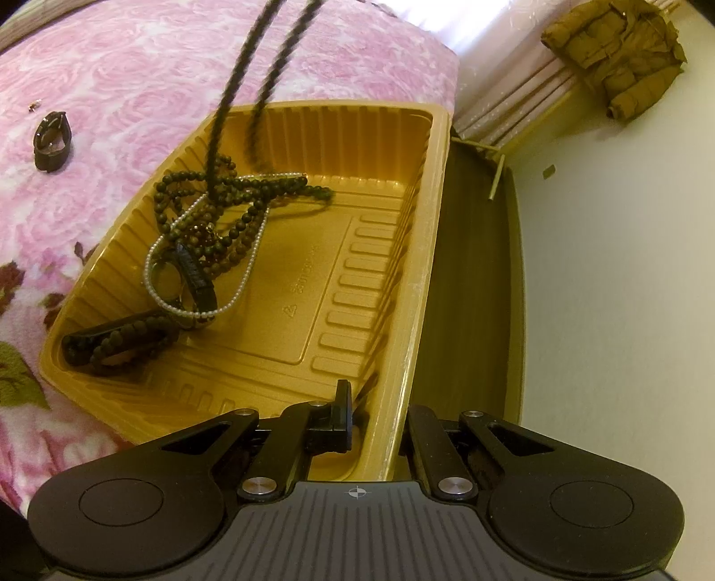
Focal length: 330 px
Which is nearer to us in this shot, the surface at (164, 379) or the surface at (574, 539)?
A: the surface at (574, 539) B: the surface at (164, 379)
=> A
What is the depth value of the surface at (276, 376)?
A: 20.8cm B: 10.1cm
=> A
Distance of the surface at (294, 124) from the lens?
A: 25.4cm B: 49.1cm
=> A
